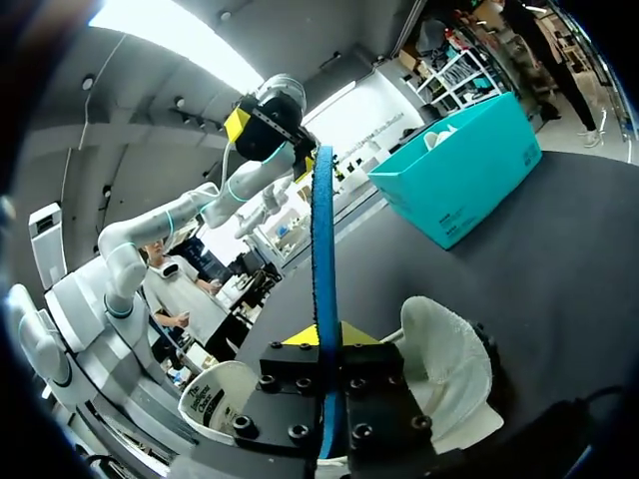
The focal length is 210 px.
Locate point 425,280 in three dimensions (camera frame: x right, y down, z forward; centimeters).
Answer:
(13.3, 5.0, 27.7)

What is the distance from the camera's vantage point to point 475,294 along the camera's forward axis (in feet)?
0.62

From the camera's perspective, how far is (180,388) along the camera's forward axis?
2.539 feet

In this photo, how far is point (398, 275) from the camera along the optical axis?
33.9 centimetres

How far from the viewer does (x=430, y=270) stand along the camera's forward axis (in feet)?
0.94

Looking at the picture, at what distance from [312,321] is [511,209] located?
17.03 inches

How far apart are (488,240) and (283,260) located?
2173 millimetres

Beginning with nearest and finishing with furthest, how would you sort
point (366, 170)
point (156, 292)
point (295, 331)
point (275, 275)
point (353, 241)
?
point (295, 331), point (353, 241), point (156, 292), point (366, 170), point (275, 275)

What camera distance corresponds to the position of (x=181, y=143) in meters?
2.25

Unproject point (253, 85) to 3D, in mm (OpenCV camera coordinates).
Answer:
(-917, -1841, 1753)

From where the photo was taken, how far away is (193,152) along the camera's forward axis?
3281mm

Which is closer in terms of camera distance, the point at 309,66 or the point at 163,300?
the point at 163,300

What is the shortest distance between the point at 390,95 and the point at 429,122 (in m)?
1.16

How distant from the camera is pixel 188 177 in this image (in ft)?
12.71

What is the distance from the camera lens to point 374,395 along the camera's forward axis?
0.198 feet

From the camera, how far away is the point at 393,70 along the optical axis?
3.42 metres

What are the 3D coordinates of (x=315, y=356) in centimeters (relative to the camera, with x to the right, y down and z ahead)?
(-0.7, 4.4, 7.5)

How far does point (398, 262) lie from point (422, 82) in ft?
16.25

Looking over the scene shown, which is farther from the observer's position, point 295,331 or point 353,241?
point 353,241

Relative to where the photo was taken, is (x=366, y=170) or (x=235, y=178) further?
(x=366, y=170)

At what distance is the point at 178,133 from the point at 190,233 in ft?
10.55

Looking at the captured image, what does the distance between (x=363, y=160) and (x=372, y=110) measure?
4.368 ft

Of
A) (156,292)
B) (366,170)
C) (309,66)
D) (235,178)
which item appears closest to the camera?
(235,178)
